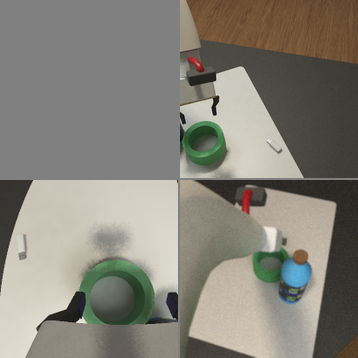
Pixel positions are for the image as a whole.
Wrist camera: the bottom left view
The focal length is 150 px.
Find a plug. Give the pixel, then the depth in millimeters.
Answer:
[21, 246], 248 millimeters

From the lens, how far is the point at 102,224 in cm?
26.9

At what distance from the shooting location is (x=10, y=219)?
27.3 cm

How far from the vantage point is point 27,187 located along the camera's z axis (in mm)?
291

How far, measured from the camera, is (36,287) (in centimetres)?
24.3

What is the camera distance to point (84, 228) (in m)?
0.27

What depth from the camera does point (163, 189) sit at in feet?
0.96
